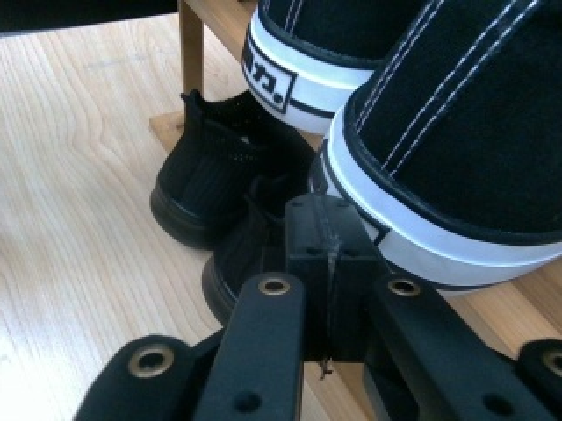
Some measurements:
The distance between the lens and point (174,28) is 502 millimeters.
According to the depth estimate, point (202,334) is 286 millimeters from the camera.
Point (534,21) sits 91 millimeters from the camera.
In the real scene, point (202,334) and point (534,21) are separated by 267 millimeters, point to point.
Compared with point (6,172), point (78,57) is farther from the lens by 104 millimeters.
